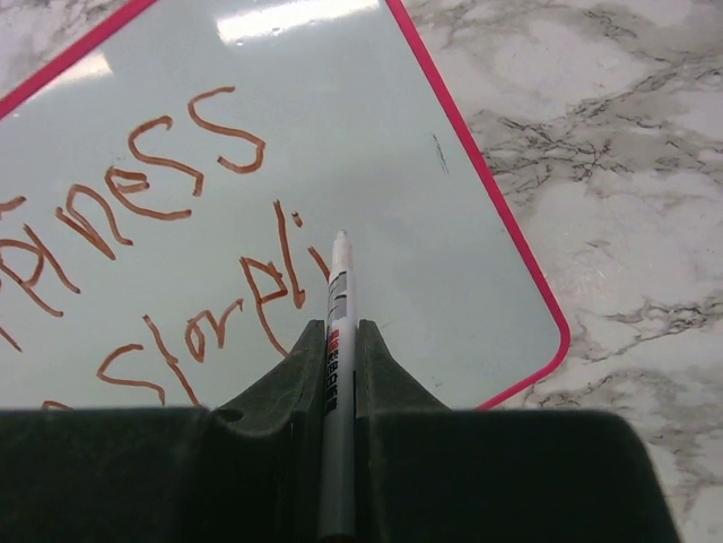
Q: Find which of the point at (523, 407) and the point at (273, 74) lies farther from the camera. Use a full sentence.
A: From the camera's viewpoint, the farther of the point at (523, 407) and the point at (273, 74) is the point at (523, 407).
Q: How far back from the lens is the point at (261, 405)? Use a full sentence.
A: Measured from the camera, the point at (261, 405) is 8.0 centimetres away.
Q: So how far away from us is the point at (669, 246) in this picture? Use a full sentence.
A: Seen from the camera, the point at (669, 246) lies at a depth of 28.9 centimetres.
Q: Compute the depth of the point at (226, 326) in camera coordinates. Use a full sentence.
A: Measured from the camera, the point at (226, 326) is 23.8 centimetres away.
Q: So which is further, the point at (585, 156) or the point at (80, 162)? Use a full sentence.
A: Seen from the camera, of the point at (585, 156) and the point at (80, 162) the further one is the point at (585, 156).
